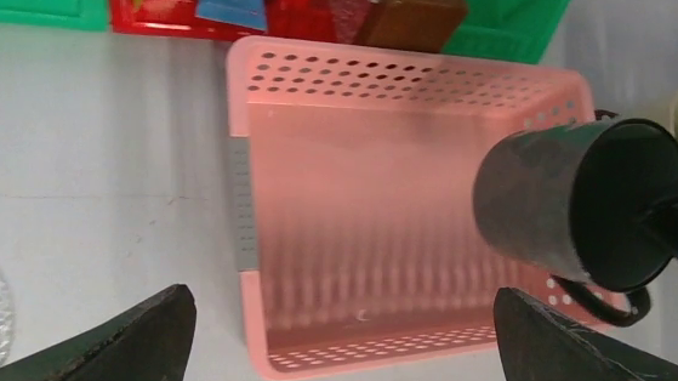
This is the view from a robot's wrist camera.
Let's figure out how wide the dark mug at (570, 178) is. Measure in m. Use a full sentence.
To fit around the dark mug at (570, 178), the fingers should spread 0.099 meters.
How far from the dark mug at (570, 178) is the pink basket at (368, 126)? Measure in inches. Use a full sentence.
The distance of the pink basket at (368, 126) from the dark mug at (570, 178) is about 8.5 inches.
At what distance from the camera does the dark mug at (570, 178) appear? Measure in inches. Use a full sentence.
Along the camera's viewing axis, the dark mug at (570, 178) is 9.9 inches out.
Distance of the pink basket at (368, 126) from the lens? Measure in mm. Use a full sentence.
From the viewpoint of this photo, the pink basket at (368, 126) is 436 millimeters away.
